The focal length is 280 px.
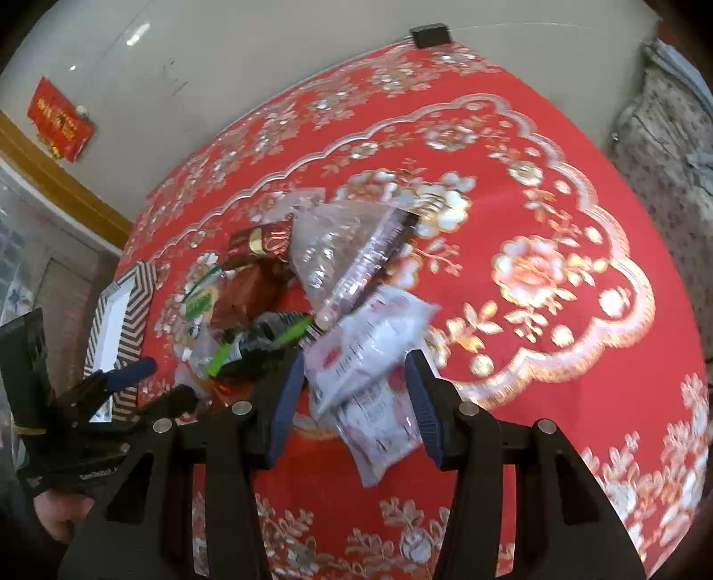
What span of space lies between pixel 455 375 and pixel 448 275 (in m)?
0.061

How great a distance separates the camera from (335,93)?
0.339 metres

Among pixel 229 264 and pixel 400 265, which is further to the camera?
pixel 229 264

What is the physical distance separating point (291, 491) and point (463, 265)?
187 millimetres

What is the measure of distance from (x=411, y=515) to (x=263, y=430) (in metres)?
0.114

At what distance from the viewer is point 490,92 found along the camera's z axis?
215 mm

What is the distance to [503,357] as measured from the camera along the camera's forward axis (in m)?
0.132

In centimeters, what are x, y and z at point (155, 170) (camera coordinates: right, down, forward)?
(-53.3, -32.8, 54.5)

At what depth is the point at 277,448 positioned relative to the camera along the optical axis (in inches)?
2.68

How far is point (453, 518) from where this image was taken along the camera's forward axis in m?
0.041

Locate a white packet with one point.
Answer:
(374, 402)

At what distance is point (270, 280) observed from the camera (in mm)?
197

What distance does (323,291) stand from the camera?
17.0 cm

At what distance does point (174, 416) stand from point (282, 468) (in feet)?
0.263

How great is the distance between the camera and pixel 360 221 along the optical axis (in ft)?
0.567

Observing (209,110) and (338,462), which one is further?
(209,110)

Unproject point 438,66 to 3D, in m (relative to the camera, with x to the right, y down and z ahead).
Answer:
(0.120, -0.315, 0.275)

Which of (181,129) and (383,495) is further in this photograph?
(181,129)
